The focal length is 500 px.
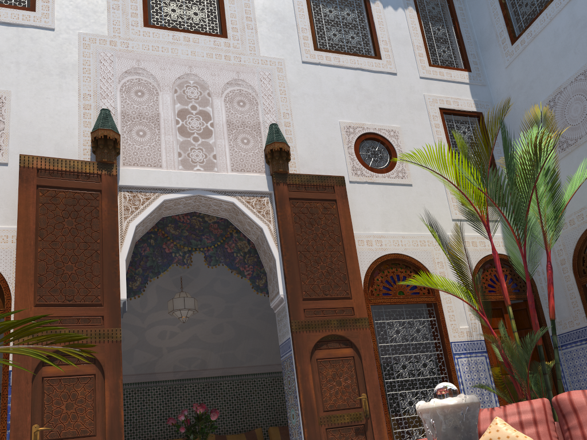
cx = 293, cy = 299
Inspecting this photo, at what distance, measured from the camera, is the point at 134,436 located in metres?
5.07

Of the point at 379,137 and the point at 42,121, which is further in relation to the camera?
the point at 379,137

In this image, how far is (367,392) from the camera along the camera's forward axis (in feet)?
11.1

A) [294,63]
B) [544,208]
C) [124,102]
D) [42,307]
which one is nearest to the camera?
[42,307]

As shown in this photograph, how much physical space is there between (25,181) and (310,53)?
2.52 m

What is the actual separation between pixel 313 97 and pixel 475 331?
89.7 inches

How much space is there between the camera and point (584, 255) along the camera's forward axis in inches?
152

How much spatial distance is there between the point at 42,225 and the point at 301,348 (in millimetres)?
1779

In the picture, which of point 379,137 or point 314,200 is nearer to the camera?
point 314,200

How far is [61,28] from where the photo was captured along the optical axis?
11.8ft

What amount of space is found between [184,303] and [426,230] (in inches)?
87.8

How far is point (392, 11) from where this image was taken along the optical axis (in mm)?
4704

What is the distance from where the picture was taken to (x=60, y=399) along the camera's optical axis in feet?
9.21

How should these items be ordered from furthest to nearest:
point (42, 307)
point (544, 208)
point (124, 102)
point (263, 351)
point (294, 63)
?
point (263, 351) > point (294, 63) > point (124, 102) > point (544, 208) > point (42, 307)

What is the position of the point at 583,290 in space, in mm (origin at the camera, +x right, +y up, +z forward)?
(2234, 66, 3870)

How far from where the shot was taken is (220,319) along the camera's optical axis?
571 centimetres

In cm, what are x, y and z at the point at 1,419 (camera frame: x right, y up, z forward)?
(-161, -66, 277)

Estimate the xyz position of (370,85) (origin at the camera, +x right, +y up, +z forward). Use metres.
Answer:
(0.67, 1.85, 4.33)

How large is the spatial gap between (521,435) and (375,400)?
3.64ft

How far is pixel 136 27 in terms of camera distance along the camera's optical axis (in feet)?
12.4

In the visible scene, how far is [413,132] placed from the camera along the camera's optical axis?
14.2ft

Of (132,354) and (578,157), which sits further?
(132,354)

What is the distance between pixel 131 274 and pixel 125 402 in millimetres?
2128
